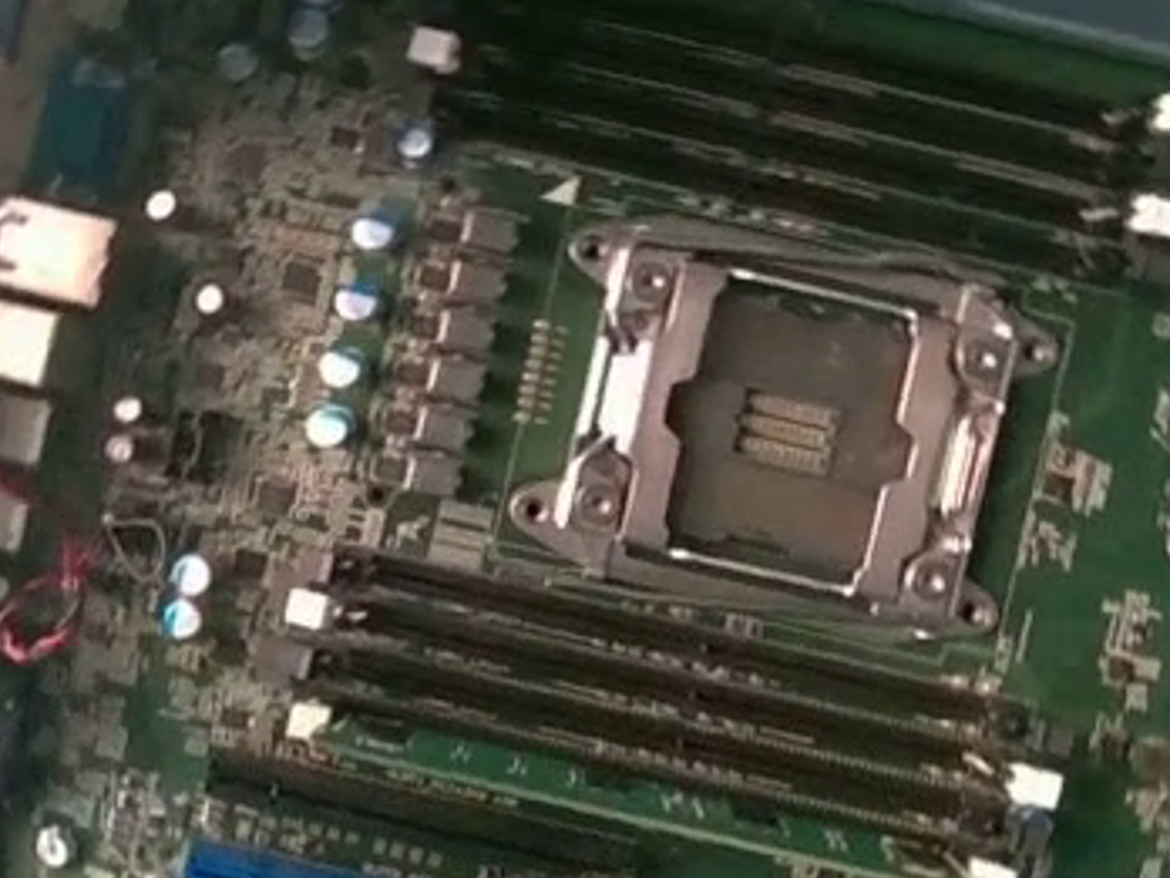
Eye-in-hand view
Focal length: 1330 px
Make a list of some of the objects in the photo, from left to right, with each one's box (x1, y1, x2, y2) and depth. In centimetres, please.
1. black RAM slot: [205, 747, 642, 871]; 27.0 cm
2. black RAM slot: [309, 680, 1019, 858]; 27.6 cm
3. black RAM slot: [313, 646, 1009, 828]; 27.4 cm
4. black RAM slot: [343, 599, 1005, 777]; 27.3 cm
5. black RAM slot: [437, 84, 1126, 283]; 27.6 cm
6. black RAM slot: [454, 40, 1126, 225]; 27.6 cm
7. black RAM slot: [464, 3, 1140, 192]; 27.4 cm

